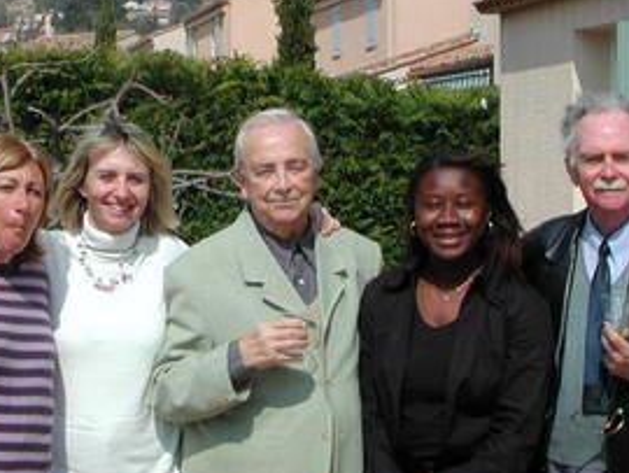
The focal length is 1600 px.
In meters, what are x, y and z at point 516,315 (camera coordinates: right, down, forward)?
(0.43, 0.17, 3.45)

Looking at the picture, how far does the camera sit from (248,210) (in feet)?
12.0

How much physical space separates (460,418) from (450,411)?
24 millimetres

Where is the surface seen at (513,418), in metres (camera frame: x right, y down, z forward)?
(0.42, 0.38, 3.41)

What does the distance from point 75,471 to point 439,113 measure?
12.0m

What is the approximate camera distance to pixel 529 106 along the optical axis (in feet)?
35.1

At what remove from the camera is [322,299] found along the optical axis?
3.56m

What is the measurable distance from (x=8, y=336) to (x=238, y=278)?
0.52 metres

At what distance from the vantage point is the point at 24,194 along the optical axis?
11.2 feet

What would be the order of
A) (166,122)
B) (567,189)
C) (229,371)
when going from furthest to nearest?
1. (166,122)
2. (567,189)
3. (229,371)

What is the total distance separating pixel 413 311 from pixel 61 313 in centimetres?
79

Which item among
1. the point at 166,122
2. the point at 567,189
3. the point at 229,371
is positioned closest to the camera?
the point at 229,371

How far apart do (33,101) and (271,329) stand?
10.8m

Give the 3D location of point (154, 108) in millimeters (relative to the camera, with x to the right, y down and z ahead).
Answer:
(-1348, -1082, 13491)

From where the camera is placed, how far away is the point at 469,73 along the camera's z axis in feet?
71.3

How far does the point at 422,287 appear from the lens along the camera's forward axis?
140 inches

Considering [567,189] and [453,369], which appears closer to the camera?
[453,369]

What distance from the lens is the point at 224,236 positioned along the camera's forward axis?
11.8 feet

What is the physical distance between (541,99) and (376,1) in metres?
21.9

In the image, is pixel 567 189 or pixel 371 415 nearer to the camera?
pixel 371 415

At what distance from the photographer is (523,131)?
10930mm

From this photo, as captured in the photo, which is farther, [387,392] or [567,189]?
[567,189]

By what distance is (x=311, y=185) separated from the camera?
3.55m
